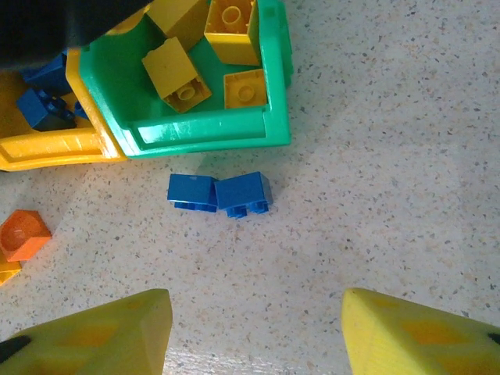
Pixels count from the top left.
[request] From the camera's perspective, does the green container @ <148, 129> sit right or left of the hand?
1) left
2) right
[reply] 1
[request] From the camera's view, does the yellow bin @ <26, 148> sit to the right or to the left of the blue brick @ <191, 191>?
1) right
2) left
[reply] 2
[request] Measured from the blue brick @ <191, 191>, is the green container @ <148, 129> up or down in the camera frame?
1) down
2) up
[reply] 2
